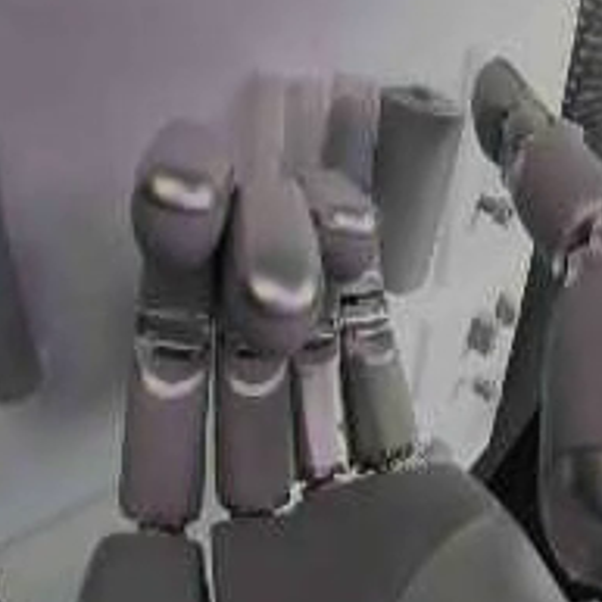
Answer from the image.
Question: For the spot at pixel <463, 14> and the spot at pixel <441, 135>, which is farther from the camera?
A. the spot at pixel <441, 135> B. the spot at pixel <463, 14>
Answer: B

Question: 6.6 centimeters: is the spot at pixel <229, 29> farther than that from the camera?
A. No B. Yes
Answer: B

Question: Does the gap between the lens and the spot at pixel <534, 285> exceed 70 centimeters?
A. Yes B. No
Answer: B

Question: If I'm looking through this camera, how far away is the spot at pixel <257, 45>?
A. 6.5 centimeters B. 11.4 centimeters C. 19.8 centimeters D. 3.8 centimeters
Answer: B

